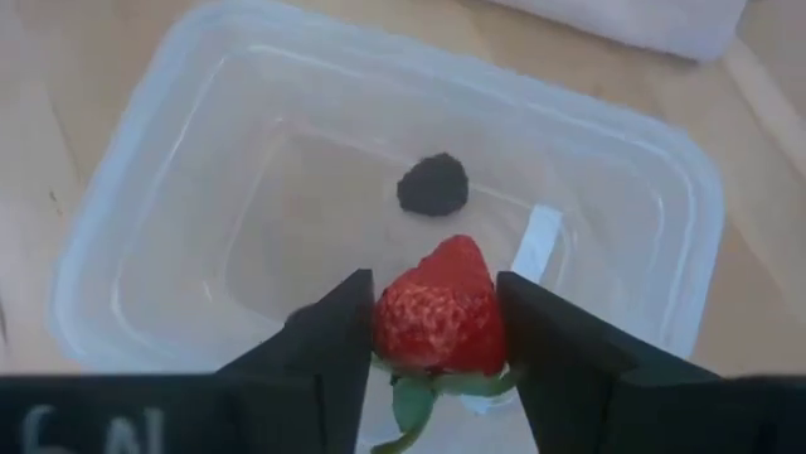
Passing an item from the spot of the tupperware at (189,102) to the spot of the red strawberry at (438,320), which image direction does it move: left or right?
right

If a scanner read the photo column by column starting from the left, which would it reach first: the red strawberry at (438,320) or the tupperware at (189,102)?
the tupperware

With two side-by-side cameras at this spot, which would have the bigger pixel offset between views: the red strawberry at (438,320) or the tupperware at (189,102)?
the red strawberry

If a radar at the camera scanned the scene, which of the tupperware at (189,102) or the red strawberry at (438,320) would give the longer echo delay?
the tupperware

